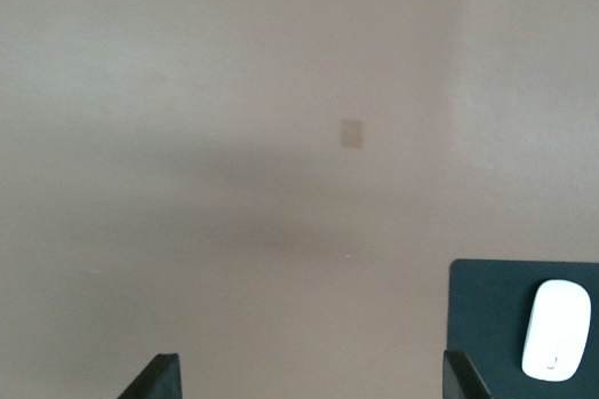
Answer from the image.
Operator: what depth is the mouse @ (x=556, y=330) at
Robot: The image puts the mouse @ (x=556, y=330) at a depth of 46.0 cm.
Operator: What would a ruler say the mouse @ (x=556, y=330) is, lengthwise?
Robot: The real-world length of the mouse @ (x=556, y=330) comes to approximately 11.3 cm.
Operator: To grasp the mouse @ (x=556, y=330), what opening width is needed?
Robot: The mouse @ (x=556, y=330) has a width of 6.1 cm.
